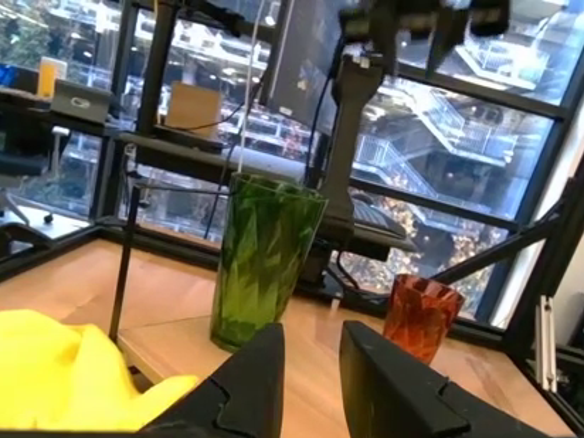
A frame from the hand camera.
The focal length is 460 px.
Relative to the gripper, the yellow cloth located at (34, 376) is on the left.
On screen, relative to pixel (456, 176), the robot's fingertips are lower.
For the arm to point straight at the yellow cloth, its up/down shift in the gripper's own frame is 5.4 inches down.
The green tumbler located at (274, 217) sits 11.8 inches from the gripper's fingertips.
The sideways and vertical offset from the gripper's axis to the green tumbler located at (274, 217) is 0.2 inches left and 1.9 inches down.
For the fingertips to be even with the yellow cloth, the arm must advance 7.2 inches.
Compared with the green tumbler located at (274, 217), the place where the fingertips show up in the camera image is lower.
